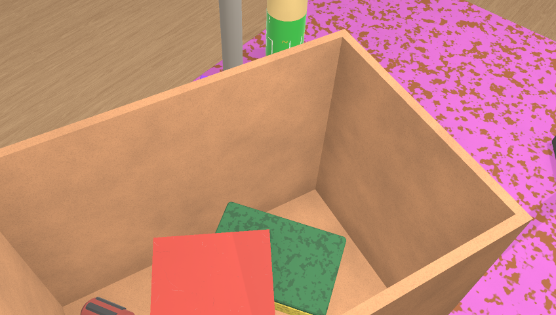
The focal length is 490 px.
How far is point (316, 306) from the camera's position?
374 mm

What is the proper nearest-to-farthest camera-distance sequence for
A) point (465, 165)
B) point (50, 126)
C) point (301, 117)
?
point (465, 165), point (301, 117), point (50, 126)

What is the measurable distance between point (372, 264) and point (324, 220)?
2.73 inches

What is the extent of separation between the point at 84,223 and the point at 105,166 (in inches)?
2.57

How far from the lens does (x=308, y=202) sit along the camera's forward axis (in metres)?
0.553

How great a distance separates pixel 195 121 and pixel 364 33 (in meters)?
0.445

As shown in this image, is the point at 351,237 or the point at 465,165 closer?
the point at 465,165

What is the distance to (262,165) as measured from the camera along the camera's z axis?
0.469m

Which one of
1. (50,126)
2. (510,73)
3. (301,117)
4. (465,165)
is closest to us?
(465,165)

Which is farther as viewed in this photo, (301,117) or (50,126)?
(50,126)

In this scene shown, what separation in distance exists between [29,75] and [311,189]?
1621 mm

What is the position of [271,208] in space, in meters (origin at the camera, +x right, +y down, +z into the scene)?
(-0.007, 0.056, 0.543)

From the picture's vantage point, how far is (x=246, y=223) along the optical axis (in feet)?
1.337

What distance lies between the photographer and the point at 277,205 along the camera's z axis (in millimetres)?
545

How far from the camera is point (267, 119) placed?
16.57 inches

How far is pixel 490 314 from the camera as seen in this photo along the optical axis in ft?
1.593

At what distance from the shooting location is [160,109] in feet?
1.141

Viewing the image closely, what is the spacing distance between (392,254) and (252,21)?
1.751 metres

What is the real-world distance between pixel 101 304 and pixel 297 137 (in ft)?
0.734

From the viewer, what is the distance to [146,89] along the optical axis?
1.802m

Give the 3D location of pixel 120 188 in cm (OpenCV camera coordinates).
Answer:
(-12.4, 2.4, 38.8)

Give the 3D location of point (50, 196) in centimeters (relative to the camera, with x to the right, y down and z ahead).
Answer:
(-16.3, 2.8, 35.5)
